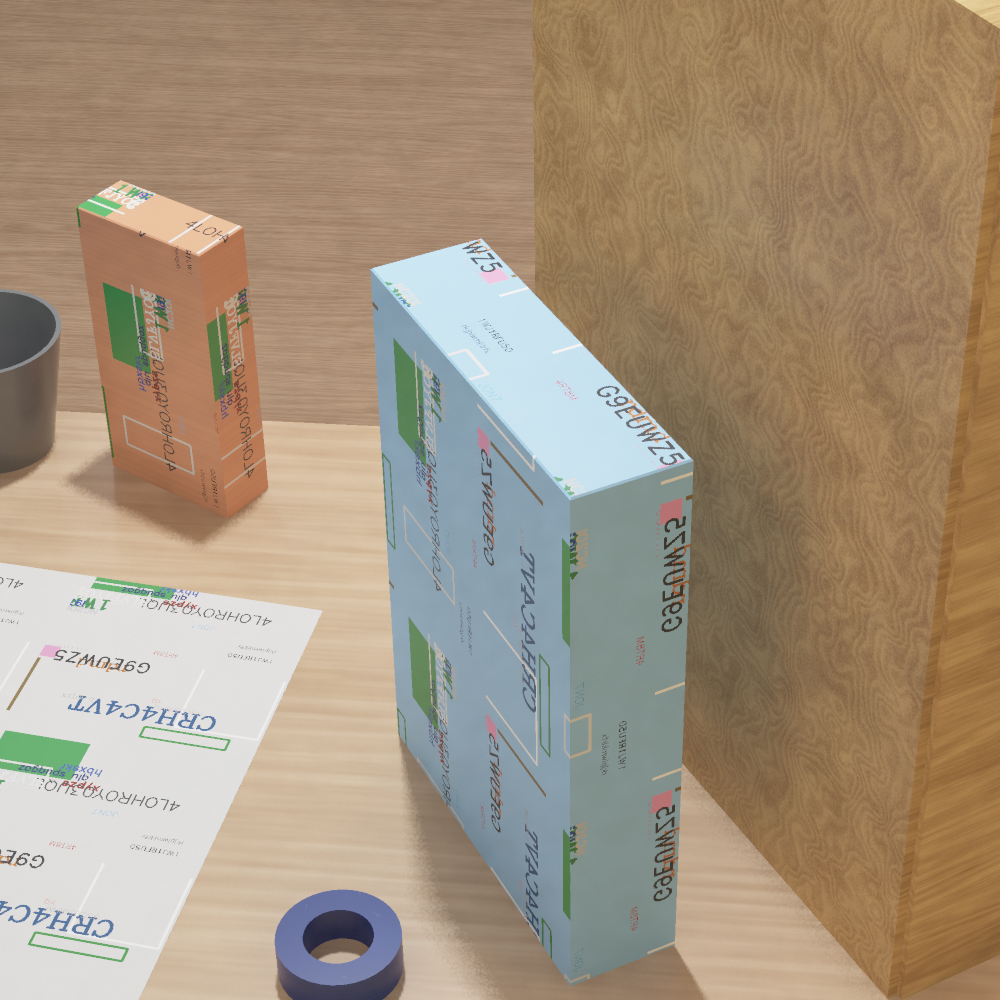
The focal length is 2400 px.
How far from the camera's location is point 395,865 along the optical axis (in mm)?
1134

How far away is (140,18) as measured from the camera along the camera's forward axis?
10.942 feet

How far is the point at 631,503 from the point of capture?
3.023ft

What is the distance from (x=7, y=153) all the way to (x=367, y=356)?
0.671 m

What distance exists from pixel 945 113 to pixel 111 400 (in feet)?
2.156

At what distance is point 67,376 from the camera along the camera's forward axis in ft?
8.653

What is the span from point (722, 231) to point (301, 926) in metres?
0.364

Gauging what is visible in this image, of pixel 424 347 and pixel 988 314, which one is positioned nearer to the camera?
pixel 988 314

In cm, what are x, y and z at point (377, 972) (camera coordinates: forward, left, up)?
(105.7, 5.4, -20.8)

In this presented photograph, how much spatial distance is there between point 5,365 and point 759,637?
55.7 centimetres

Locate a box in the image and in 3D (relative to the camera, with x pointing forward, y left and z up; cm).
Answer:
(535, 601), at (97.1, -1.4, -4.1)

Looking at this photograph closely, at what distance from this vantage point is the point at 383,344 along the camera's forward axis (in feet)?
3.450

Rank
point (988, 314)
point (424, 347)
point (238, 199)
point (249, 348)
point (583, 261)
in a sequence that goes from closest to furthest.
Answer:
point (988, 314) → point (424, 347) → point (583, 261) → point (249, 348) → point (238, 199)

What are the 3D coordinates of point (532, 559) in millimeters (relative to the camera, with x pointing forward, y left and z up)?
(960, -13, -24)

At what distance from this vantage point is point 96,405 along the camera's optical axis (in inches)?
102.06

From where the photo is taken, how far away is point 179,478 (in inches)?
53.38

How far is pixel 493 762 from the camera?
1.080 meters

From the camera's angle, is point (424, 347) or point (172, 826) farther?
point (172, 826)
